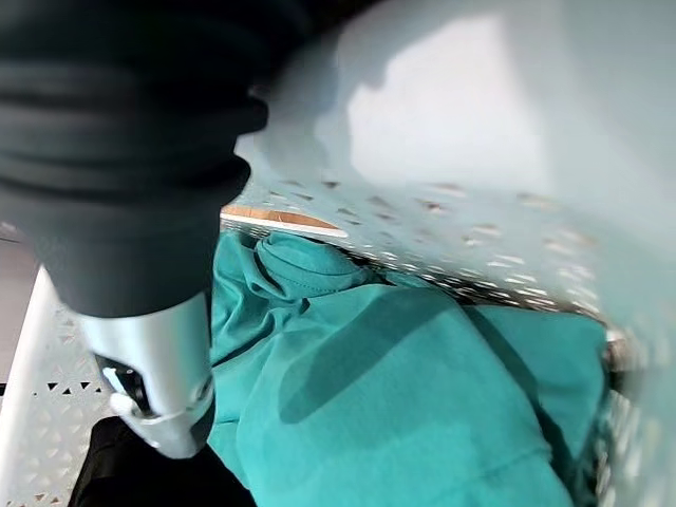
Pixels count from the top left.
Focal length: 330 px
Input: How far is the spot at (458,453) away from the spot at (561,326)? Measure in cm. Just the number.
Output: 5.2
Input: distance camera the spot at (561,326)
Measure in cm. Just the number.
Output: 10.8
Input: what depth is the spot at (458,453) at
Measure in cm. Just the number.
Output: 10.3
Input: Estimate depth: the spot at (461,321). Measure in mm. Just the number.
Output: 121
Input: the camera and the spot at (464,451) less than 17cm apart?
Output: Yes
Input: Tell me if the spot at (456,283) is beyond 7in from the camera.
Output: No
